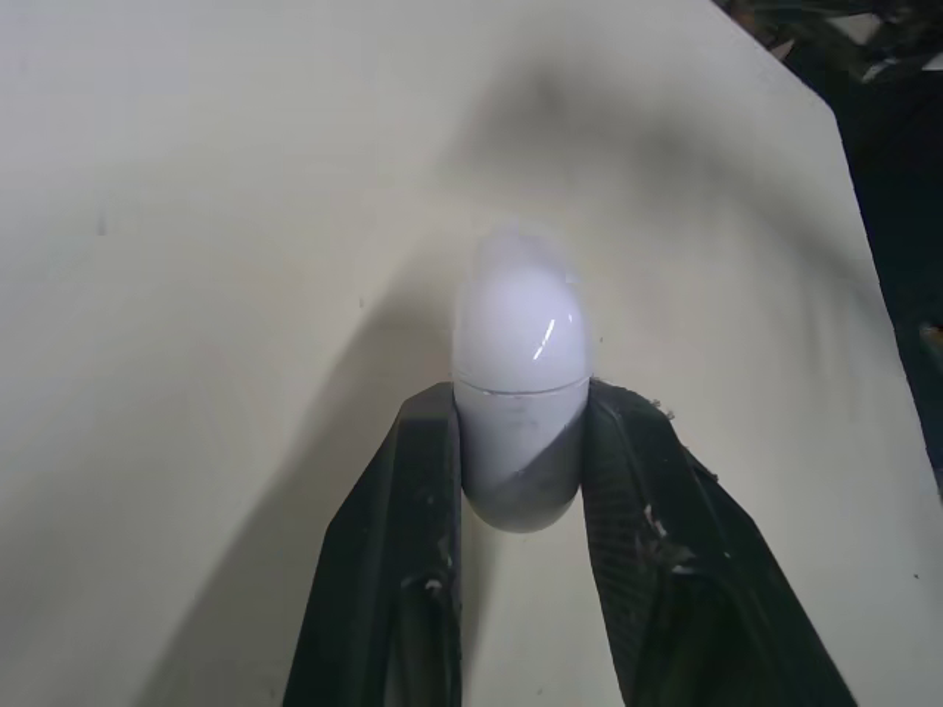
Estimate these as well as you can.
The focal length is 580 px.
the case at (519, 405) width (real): 19 mm
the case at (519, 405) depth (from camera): 77 mm
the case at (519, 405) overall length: 45 mm
